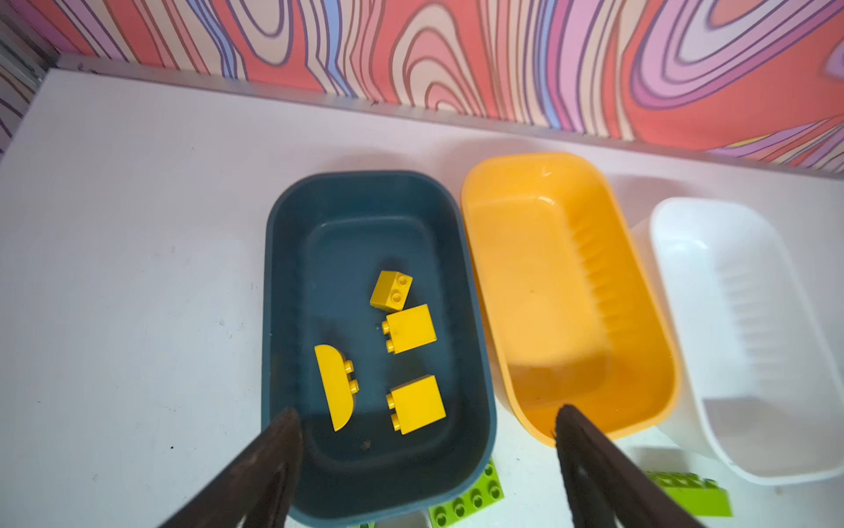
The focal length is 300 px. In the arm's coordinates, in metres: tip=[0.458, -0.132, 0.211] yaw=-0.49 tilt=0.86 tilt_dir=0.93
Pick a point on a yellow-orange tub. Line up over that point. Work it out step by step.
Yellow-orange tub: at (581, 336)
Where the gripper would land: (387, 403)
Offset right in the image ~ 0.206 m
Offset up in the image ~ 0.056 m
Image right, in the arm's axes = (cos(yaw), sin(yaw)) = (cos(-0.49), sin(-0.49)) = (0.882, -0.471)
Image up, in the arm's axes = (-sin(yaw), cos(yaw)) = (0.471, 0.882)
Move = offset right * image right + offset up * image up = 0.206 * (0.882, -0.471) + 0.056 * (0.471, 0.882) = (0.208, -0.048) m
Goal = tip + move = (0.458, -0.132) + (0.208, -0.048) = (0.666, -0.180) m
Length of the move = sqrt(0.208**2 + (-0.048)**2) = 0.213 m
Lined up before moving (within 0.02 m)? 0.213 >= 0.02, so no
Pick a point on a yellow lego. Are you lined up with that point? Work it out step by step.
Yellow lego: at (414, 398)
Where the gripper would land: (387, 403)
Offset right in the image ~ 0.021 m
Offset up in the image ~ 0.003 m
Image right, in the arm's axes = (cos(yaw), sin(yaw)) = (cos(-0.49), sin(-0.49)) = (0.882, -0.471)
Image up, in the arm's axes = (-sin(yaw), cos(yaw)) = (0.471, 0.882)
Move = offset right * image right + offset up * image up = 0.021 * (0.882, -0.471) + 0.003 * (0.471, 0.882) = (0.020, -0.007) m
Goal = tip + move = (0.458, -0.132) + (0.020, -0.007) = (0.478, -0.139) m
Length of the move = sqrt(0.020**2 + (-0.007)**2) = 0.021 m
Lined up (within 0.02 m)? 0.021 >= 0.02, so no
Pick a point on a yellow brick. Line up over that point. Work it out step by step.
Yellow brick: at (409, 325)
Where the gripper would land: (387, 403)
Offset right in the image ~ 0.016 m
Offset up in the image ~ 0.059 m
Image right, in the arm's axes = (cos(yaw), sin(yaw)) = (cos(-0.49), sin(-0.49)) = (0.882, -0.471)
Image up, in the arm's axes = (-sin(yaw), cos(yaw)) = (0.471, 0.882)
Move = offset right * image right + offset up * image up = 0.016 * (0.882, -0.471) + 0.059 * (0.471, 0.882) = (0.042, 0.045) m
Goal = tip + move = (0.458, -0.132) + (0.042, 0.045) = (0.500, -0.087) m
Length of the move = sqrt(0.042**2 + 0.045**2) = 0.062 m
Lined up before moving (within 0.02 m)? 0.062 >= 0.02, so no
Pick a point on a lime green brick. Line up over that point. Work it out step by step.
Lime green brick: at (485, 493)
Where the gripper would land: (387, 403)
Offset right in the image ~ 0.083 m
Offset up in the image ~ -0.067 m
Image right, in the arm's axes = (cos(yaw), sin(yaw)) = (cos(-0.49), sin(-0.49)) = (0.882, -0.471)
Image up, in the arm's axes = (-sin(yaw), cos(yaw)) = (0.471, 0.882)
Move = offset right * image right + offset up * image up = 0.083 * (0.882, -0.471) + (-0.067) * (0.471, 0.882) = (0.042, -0.098) m
Goal = tip + move = (0.458, -0.132) + (0.042, -0.098) = (0.500, -0.230) m
Length of the move = sqrt(0.042**2 + (-0.098)**2) = 0.107 m
Lined up before moving (within 0.02 m)? 0.107 >= 0.02, so no
